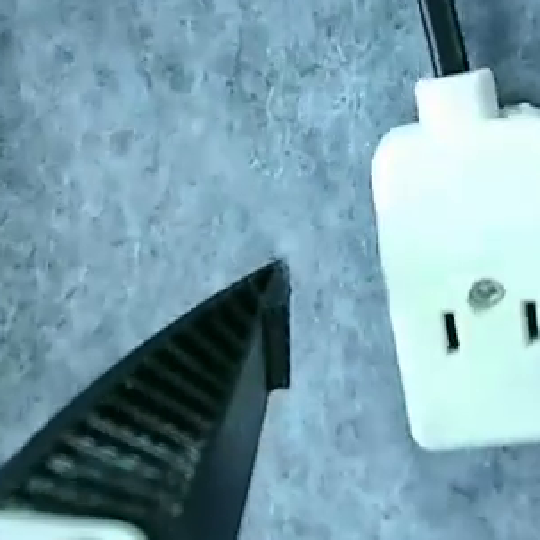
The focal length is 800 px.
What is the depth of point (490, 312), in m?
0.120
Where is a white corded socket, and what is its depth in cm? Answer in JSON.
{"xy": [473, 193], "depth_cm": 11.8}
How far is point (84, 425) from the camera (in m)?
0.093
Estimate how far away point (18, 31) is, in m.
0.149
